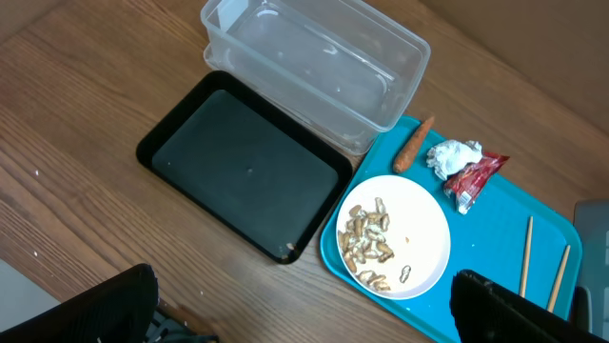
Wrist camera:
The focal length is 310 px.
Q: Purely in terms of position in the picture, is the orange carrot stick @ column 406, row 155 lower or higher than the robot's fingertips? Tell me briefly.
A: In the picture, the orange carrot stick @ column 406, row 155 appears higher than the robot's fingertips.
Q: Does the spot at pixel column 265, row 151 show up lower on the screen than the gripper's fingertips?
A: No.
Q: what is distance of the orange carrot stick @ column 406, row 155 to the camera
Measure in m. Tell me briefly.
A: About 0.508 m.
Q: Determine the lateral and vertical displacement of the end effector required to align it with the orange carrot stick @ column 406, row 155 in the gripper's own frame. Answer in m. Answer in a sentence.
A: Move the gripper 0.167 m right and 0.126 m down.
